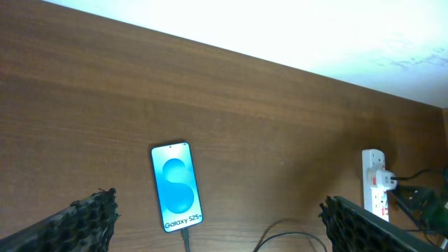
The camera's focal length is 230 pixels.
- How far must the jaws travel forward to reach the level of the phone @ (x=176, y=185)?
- 26.6cm
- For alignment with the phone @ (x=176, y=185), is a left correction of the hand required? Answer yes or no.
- yes
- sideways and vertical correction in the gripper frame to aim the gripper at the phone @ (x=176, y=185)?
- 9.1cm left and 21.7cm down
